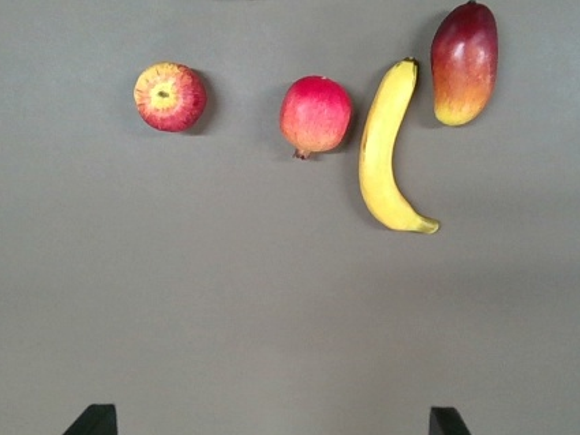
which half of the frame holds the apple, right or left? Left.
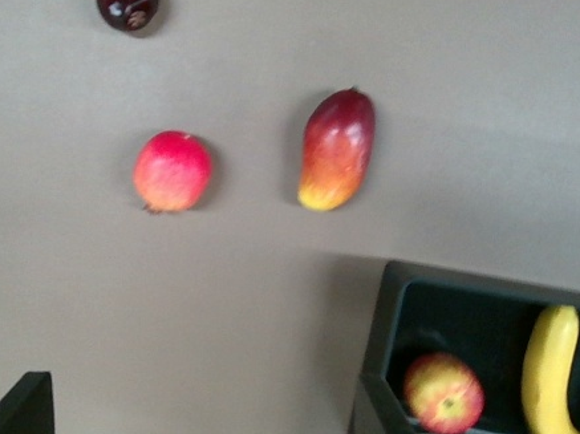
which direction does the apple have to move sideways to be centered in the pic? Left.
